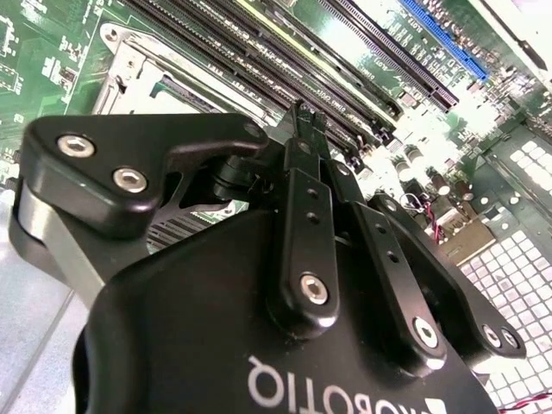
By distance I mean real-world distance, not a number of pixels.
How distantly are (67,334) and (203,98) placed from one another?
13.7 cm

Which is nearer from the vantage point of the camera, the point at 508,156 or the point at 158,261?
the point at 158,261

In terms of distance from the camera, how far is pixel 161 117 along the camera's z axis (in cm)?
10.0

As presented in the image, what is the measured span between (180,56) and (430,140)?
0.441 feet

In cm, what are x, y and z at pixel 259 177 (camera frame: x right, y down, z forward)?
(-0.5, -1.0, 11.8)

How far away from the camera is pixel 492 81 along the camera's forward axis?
16.2 centimetres

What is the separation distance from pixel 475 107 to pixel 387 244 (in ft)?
0.393

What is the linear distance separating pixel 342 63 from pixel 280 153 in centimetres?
6.3

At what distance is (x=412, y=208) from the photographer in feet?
0.639

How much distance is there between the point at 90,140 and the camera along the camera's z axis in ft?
0.260

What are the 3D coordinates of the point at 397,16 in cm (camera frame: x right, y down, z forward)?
(5.4, -8.2, 14.7)

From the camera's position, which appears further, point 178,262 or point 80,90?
point 80,90

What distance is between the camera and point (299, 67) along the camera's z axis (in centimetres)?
15.8

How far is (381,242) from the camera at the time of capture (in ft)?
0.318

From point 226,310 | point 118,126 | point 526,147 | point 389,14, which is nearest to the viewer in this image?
point 226,310

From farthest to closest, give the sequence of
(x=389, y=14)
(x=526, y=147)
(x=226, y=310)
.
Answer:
(x=526, y=147) → (x=389, y=14) → (x=226, y=310)

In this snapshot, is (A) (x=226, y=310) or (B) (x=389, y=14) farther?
(B) (x=389, y=14)

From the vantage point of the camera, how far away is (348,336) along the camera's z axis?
0.074 m

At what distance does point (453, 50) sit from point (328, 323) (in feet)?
0.463

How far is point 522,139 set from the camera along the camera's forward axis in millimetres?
174

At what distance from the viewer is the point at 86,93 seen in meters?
0.167

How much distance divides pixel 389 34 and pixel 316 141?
0.059 metres

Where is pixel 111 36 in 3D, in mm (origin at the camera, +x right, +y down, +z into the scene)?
(-73, -76, 151)
